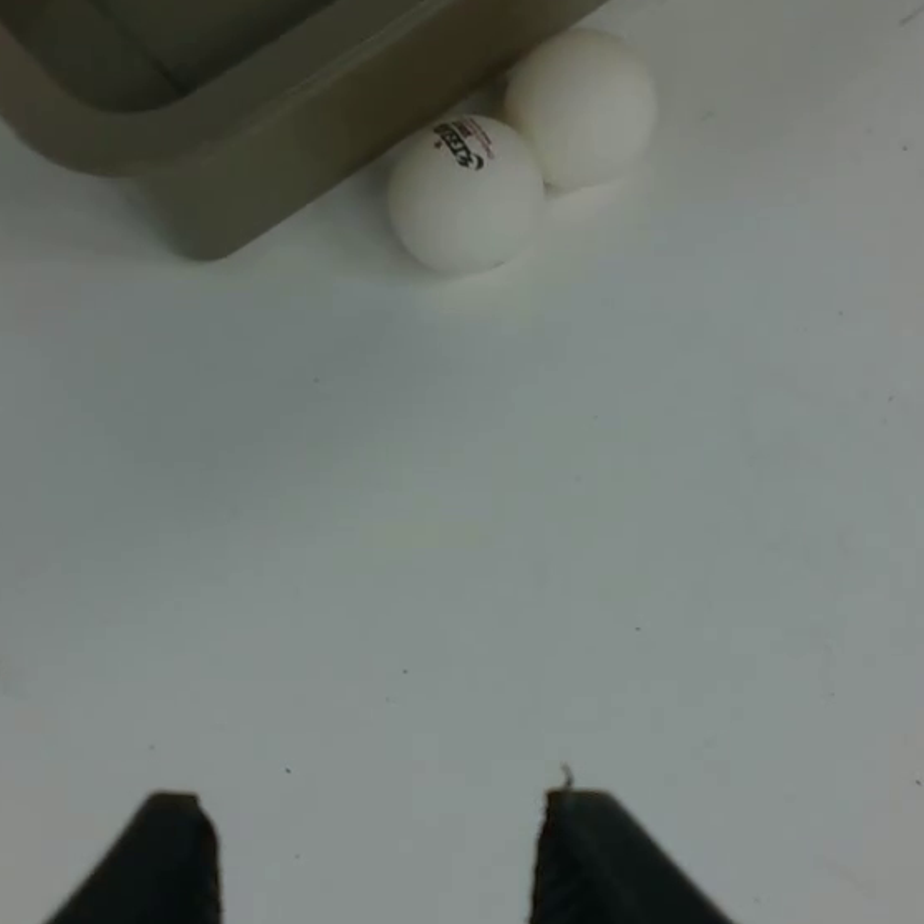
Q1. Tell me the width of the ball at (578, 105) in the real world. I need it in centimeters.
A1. 3.7 centimeters

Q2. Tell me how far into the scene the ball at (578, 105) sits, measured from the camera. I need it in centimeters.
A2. 38.3 centimeters

